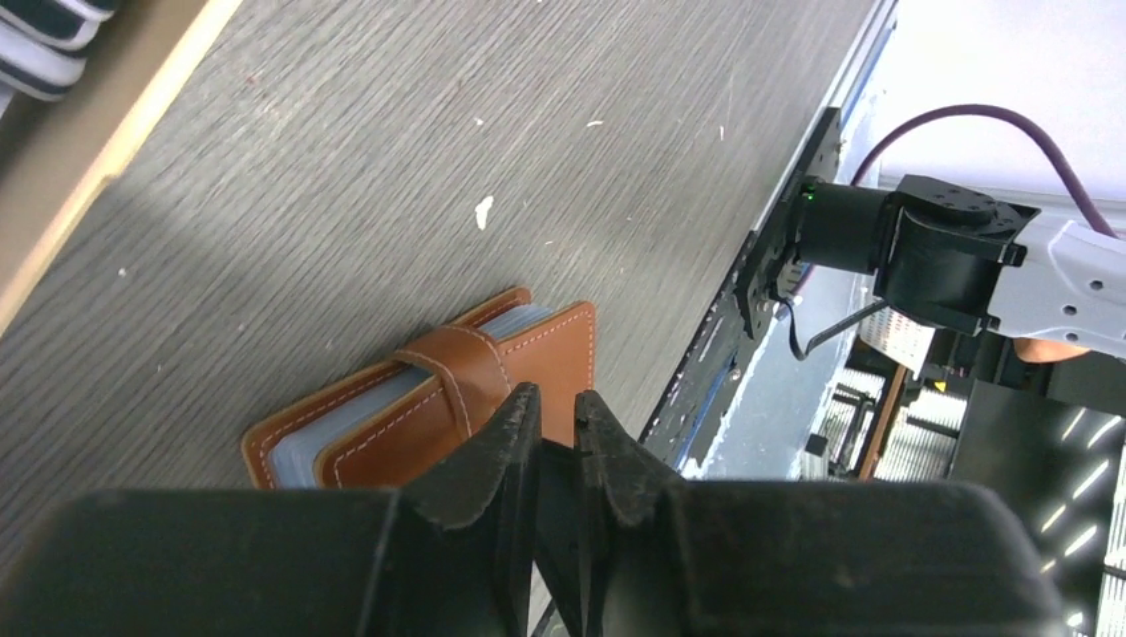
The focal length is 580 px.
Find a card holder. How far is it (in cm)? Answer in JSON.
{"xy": [365, 434], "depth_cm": 13.1}
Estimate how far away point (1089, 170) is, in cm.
60.5
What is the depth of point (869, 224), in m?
0.390
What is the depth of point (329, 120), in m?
0.132
